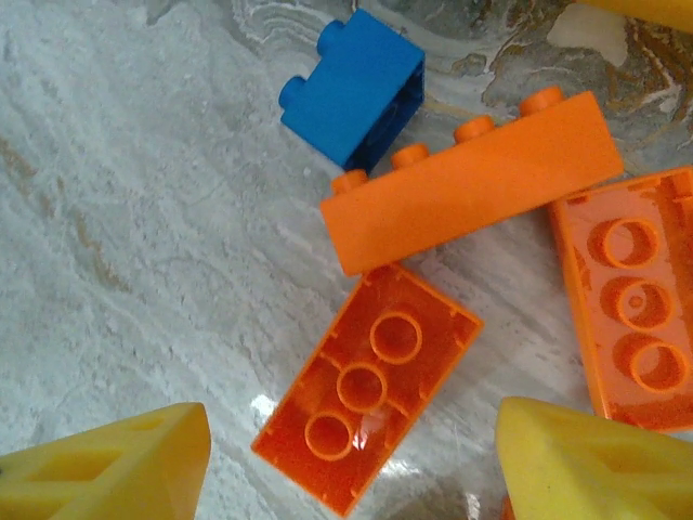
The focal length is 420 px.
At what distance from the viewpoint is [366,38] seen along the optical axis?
95 millimetres

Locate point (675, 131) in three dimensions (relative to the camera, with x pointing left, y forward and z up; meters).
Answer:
(-0.089, 0.113, 0.035)

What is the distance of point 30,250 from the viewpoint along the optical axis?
14.9 centimetres

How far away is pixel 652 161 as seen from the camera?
0.114 m

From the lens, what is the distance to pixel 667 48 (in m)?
0.113

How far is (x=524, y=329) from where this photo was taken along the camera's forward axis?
0.122m

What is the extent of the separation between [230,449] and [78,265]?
0.269 feet

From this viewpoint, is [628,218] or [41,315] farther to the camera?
[41,315]

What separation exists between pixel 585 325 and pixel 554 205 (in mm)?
31

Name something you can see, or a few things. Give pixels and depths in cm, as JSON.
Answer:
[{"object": "blue brick", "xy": [352, 87], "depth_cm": 9.6}, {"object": "long orange brick", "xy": [470, 183], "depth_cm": 9.3}, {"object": "upside-down red-orange brick", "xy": [368, 385], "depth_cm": 11.2}]

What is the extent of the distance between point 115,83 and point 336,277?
0.099 meters

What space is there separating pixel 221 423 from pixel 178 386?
0.063 ft

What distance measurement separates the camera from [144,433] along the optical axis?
7.5 centimetres

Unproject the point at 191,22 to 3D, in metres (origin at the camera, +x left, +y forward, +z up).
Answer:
(0.051, 0.135, 0.077)

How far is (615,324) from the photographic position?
10.8cm

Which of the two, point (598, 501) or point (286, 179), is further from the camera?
point (286, 179)

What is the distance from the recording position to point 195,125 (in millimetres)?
137

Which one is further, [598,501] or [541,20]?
[541,20]
